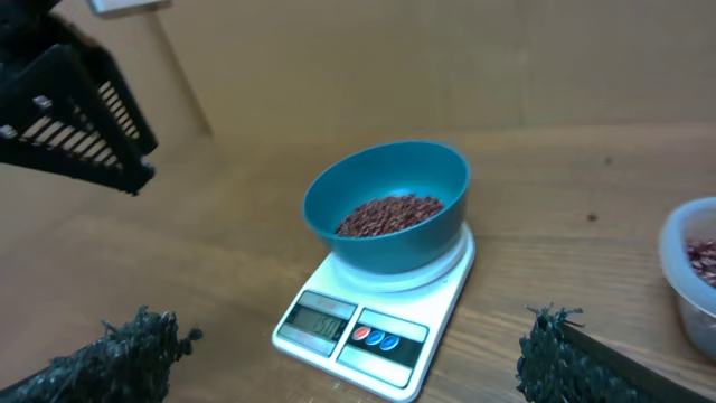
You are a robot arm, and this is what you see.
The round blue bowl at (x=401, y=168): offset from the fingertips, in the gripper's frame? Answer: The gripper should go 5.2 cm to the right, 7.3 cm down and 33.5 cm forward.
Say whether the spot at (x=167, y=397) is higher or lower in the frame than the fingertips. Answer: The spot at (x=167, y=397) is lower in the frame.
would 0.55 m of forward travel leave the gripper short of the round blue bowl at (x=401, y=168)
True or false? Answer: false
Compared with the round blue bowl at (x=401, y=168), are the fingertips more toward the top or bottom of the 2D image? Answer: The fingertips are closer to the bottom edge than the round blue bowl at (x=401, y=168).
